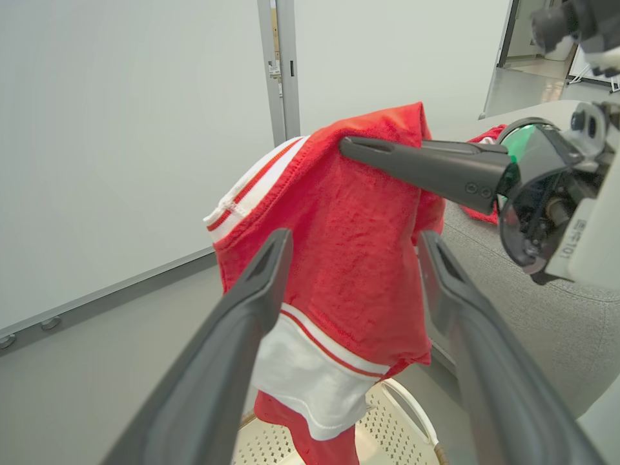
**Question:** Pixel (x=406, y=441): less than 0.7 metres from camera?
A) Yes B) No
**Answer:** A) Yes

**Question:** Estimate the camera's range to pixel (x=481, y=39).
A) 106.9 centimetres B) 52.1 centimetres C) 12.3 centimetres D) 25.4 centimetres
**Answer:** A) 106.9 centimetres

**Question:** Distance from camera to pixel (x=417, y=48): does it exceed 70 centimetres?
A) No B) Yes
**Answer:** B) Yes

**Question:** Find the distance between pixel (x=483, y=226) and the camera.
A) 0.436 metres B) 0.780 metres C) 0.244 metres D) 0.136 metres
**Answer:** A) 0.436 metres

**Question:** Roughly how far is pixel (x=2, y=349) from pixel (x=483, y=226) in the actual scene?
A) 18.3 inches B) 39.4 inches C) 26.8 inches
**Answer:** B) 39.4 inches

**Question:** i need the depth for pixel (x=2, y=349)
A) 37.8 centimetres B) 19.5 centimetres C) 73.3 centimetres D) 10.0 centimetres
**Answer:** C) 73.3 centimetres

